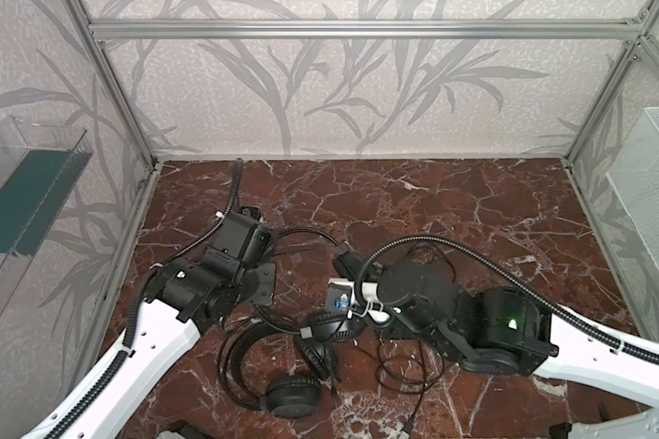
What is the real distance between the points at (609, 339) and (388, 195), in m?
0.76
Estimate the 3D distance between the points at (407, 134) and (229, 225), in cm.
76.6
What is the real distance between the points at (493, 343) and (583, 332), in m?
0.09
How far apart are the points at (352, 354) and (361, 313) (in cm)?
40.5
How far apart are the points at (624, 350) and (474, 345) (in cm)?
13.7
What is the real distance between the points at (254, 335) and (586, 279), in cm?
74.5
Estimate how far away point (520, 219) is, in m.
1.11
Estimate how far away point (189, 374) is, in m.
0.87
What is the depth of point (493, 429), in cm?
80.5
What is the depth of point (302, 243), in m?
1.05
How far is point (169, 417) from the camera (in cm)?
81.5
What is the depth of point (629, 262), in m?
1.05
